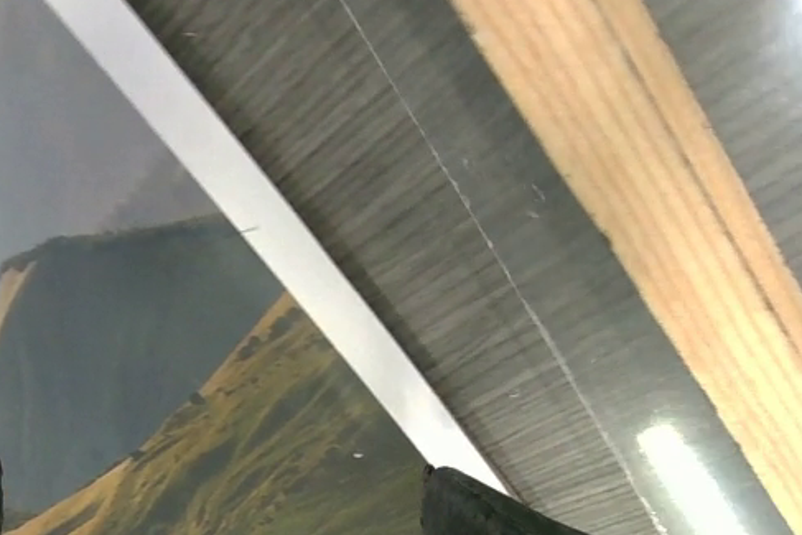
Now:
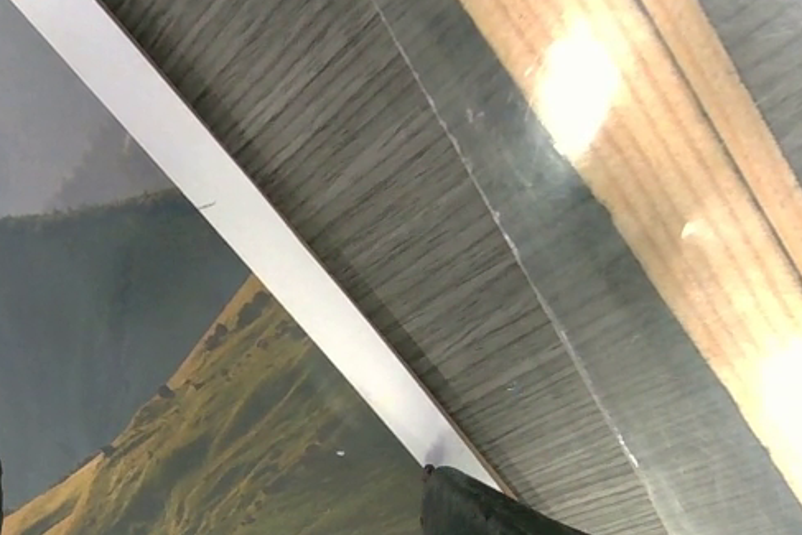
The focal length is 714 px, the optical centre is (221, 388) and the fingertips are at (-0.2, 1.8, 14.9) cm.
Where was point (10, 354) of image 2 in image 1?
[49, 364]
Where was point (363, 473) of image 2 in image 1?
[377, 474]
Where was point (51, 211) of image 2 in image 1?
[103, 232]
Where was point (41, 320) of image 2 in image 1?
[83, 332]
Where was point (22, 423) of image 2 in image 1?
[54, 430]
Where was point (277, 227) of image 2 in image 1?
[311, 249]
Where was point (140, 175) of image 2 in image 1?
[190, 201]
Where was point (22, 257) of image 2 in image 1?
[70, 274]
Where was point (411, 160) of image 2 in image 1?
[433, 192]
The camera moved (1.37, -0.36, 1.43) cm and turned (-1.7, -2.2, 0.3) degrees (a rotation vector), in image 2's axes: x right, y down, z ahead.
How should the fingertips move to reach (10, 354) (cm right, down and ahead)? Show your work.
Same point in image 1: (49, 364)
Lens distortion: small
Without the rotation = (49, 364) rotated by (1.7, 2.2, -0.3) degrees = (77, 344)
Shift in x = 77 − 10 = 67 px
Pixels from centre = 77 − 221 = -144 px
Depth = (focal length × move right − pixels from centre × move ahead) ÷ shift = (714 × 1.37 − (-144) × 1.43) ÷ 67 = (978.18 − (-205.92)) ÷ 67 = 1184.1 ÷ 67 = 17.7 cm
Right of the camera = (x − centre x) × depth ÷ focal length = (10 − 221) × 17.7 ÷ 714 = -5.2 cm
Down from the camera = (y − centre y) × depth ÷ focal length = (354 − 388) × 17.7 ÷ 714 = -0.8 cm
From the fingertips = (right, down, depth) − fingertips = (-5.2, -0.8, 17.7) − (-0.2, 1.8, 14.9) = (-5.0, -2.6, 2.8) cm
Between the fingers? no
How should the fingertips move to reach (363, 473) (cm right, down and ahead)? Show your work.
Same point in image 1: (377, 474)
Lens distortion: small
Without the rotation = (377, 474) rotated by (1.7, 2.2, -0.3) degrees = (406, 452)
Shift in x = 406 − 363 = 43 px
Pixels from centre = 406 − 221 = 185 px
Depth = (focal length × move right − pixels from centre × move ahead) ÷ shift = (714 × 1.37 − 185 × 1.43) ÷ 43 = (978.18 − 264.55) ÷ 43 = 713.63 ÷ 43 = 16.6 cm
Right of the camera = (x − centre x) × depth ÷ focal length = (363 − 221) × 16.6 ÷ 714 = 3.3 cm
Down from the camera = (y − centre y) × depth ÷ focal length = (473 − 388) × 16.6 ÷ 714 = 2.0 cm
From the fingertips = (right, down, depth) − fingertips = (3.3, 2.0, 16.6) − (-0.2, 1.8, 14.9) = (3.5, 0.2, 1.7) cm
Between the fingers? maybe
